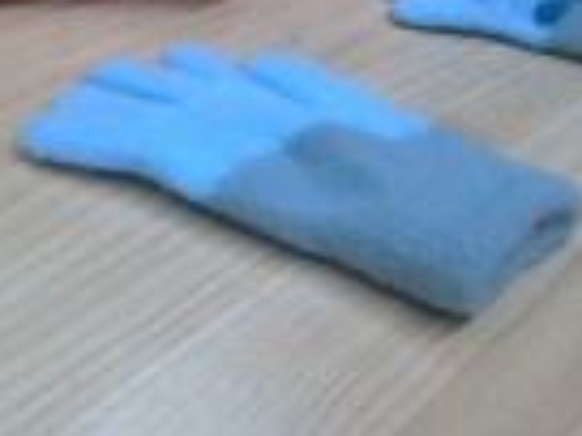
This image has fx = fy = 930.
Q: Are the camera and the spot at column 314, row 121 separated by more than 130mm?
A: yes
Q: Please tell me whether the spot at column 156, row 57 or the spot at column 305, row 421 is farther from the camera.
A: the spot at column 156, row 57
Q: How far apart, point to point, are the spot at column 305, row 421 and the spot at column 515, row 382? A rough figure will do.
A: 44mm
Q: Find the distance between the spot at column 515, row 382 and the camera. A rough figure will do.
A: 191mm
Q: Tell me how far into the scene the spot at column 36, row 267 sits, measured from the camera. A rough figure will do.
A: 202mm
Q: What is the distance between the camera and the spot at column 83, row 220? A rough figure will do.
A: 218mm
